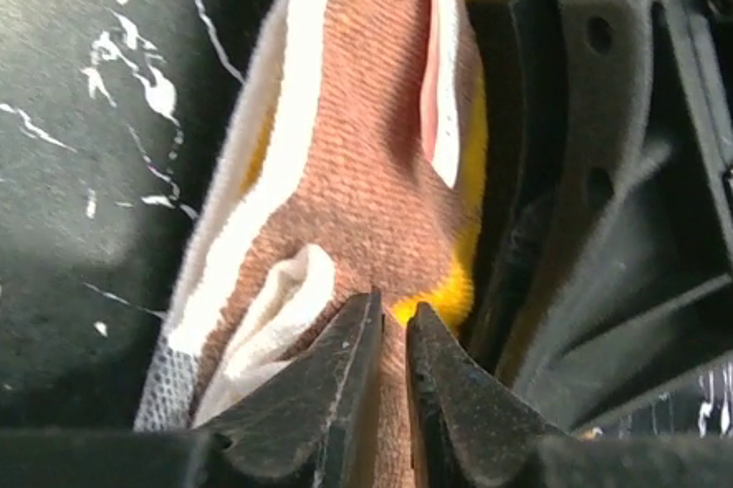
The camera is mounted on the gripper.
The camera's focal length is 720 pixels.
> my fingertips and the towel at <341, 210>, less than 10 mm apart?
Nope.
